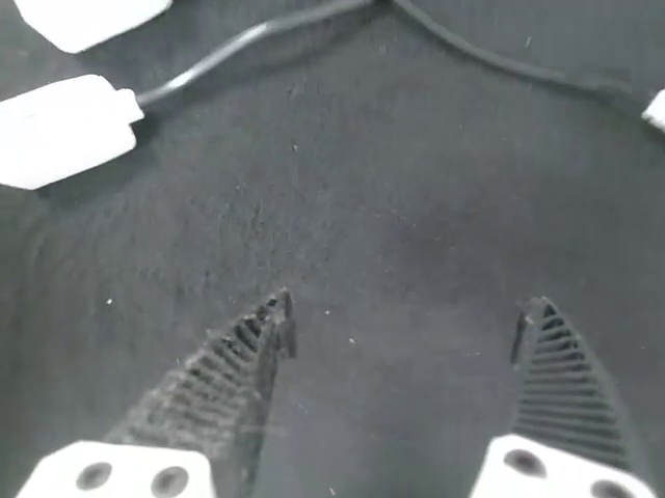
Tell me how far it is between the white rectangular outlet socket located at x=63, y=131 and the spot at x=19, y=138. Roughly is fine. Don't use digits.
Seventeen millimetres
Tell me how far it is between the spot at x=389, y=304 and the spot at x=134, y=255. Roughly is fine. Don't use digits.
One hundred twelve millimetres
Tell me how far it is between the spot at x=338, y=315 and the spot at x=366, y=157. Roughly is fine. Don't use digits.
Seventy-one millimetres
Tell me how far it is between the spot at x=409, y=430 and the spot at x=209, y=198. Roughly is fine. Don't use digits.
One hundred thirty-five millimetres
What depth would a depth sensor at the camera report for the spot at x=19, y=138? Roughly is fine. Don't use digits.
One hundred eighty millimetres
The white rectangular outlet socket located at x=63, y=131 vs the spot at x=409, y=430: is the first one nearer the camera? True or false?
True
